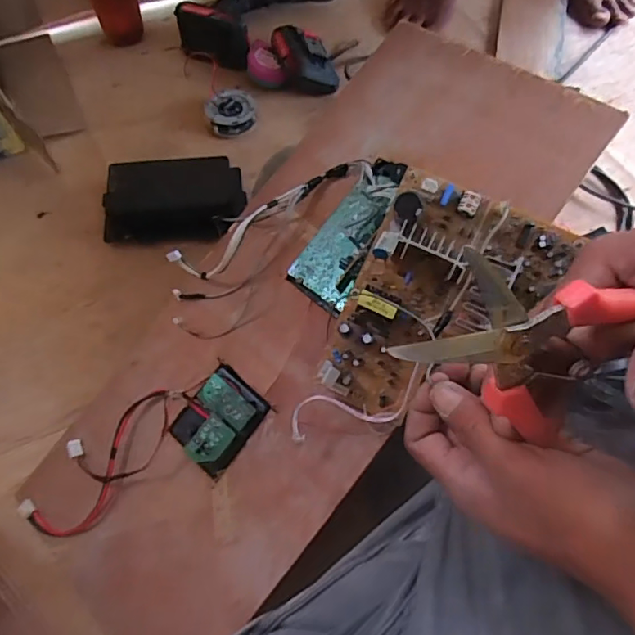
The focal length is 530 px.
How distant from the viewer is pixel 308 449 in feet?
1.475

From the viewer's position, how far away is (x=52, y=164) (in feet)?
2.205

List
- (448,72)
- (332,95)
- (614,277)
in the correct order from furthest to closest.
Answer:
(332,95) > (448,72) > (614,277)

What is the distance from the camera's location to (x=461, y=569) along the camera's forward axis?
1.124ft

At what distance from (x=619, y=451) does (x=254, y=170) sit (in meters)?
0.531

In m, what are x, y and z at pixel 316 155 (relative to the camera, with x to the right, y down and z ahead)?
(-0.001, -0.161, 0.515)

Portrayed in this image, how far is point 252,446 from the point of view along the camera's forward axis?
464mm

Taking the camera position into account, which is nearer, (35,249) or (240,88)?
(35,249)

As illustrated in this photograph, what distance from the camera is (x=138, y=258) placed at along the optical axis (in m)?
0.640

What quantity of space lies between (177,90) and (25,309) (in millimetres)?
369

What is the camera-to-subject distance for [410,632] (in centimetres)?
31.5

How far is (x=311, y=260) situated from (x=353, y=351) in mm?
102

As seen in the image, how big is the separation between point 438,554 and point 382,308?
0.542 feet

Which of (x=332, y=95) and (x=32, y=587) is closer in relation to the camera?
(x=32, y=587)

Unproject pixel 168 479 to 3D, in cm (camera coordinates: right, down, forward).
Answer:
(-13.2, 14.3, 48.1)

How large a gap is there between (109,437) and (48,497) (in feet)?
0.265

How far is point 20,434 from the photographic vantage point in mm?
555

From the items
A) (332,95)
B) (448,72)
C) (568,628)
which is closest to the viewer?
(568,628)

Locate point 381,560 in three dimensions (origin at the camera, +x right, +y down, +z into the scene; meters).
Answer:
(0.046, 0.170, 0.386)

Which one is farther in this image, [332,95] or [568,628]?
[332,95]

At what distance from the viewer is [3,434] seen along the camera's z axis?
555 mm

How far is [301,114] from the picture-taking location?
2.431 feet

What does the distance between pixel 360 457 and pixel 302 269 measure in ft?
0.562
